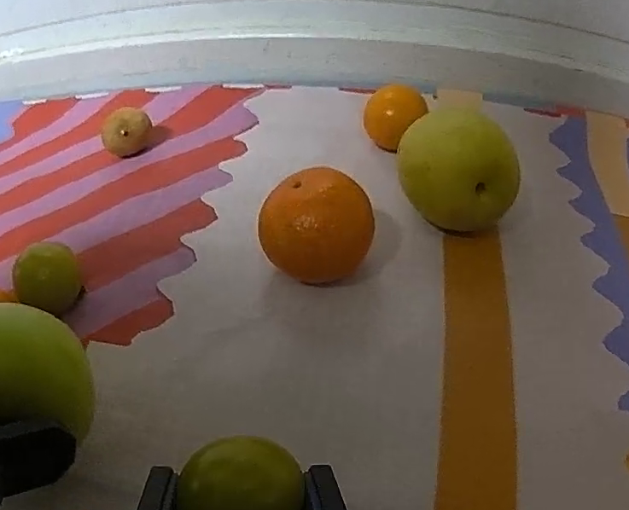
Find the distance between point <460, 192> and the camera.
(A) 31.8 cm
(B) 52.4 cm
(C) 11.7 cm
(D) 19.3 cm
D
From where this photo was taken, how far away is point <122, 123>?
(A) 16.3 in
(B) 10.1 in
B
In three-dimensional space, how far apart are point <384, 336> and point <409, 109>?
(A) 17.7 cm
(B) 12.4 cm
B
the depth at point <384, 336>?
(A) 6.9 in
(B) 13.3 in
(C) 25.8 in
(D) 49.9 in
A
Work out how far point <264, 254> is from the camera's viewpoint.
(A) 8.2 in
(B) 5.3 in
A
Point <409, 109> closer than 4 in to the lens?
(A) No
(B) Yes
A
